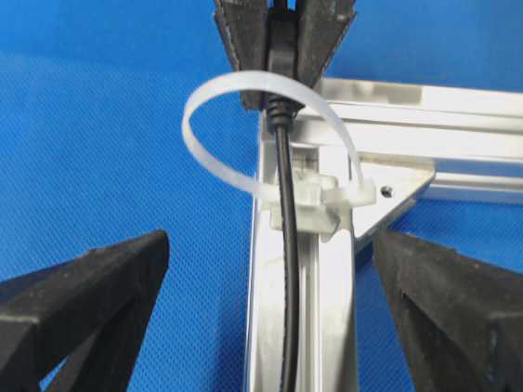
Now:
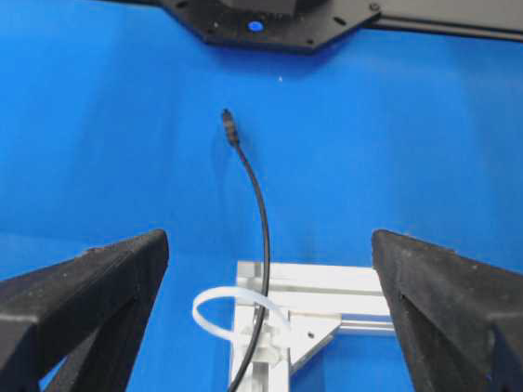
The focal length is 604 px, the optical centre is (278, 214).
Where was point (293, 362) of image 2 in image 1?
[357, 235]
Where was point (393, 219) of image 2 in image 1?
[497, 38]
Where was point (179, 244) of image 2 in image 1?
[174, 63]
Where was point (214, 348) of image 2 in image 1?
[226, 216]
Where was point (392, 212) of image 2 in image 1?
[495, 28]
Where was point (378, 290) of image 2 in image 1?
[495, 125]
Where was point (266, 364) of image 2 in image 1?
[313, 235]
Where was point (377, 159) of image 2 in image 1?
out of view
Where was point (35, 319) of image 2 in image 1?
on the gripper
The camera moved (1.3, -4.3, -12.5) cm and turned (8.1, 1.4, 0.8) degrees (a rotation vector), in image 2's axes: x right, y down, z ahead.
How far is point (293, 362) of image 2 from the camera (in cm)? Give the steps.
In image 1: (357, 235)
Lens distortion: small
With the camera's turn undone = (357, 235) rotated by (-8.1, -1.4, -0.8) degrees = (344, 320)
Parallax in x = 344 - 293 = 51 px
Pixels from centre = 344 - 278 = 66 px
Depth = (focal length · move right - pixels from centre · move ahead) / parallax = (604 · 1.3 - 66 · (-12.5)) / 51 = (785.2 - (-825)) / 51 = 1610.2 / 51 = 31.6 cm
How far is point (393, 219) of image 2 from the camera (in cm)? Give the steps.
In image 1: (497, 38)
Lens distortion: small
With the camera's turn undone = (497, 38) rotated by (-8.1, -1.4, -0.8) degrees = (472, 126)
Parallax in y = 126 - 219 = -93 px
Pixels from centre = 126 - 214 = -88 px
Depth = (focal length · move down - pixels from centre · move ahead) / parallax = (604 · (-4.3) - (-88) · (-12.5)) / (-93) = (-2597.2 - 1100) / (-93) = -3697.2 / (-93) = 39.8 cm
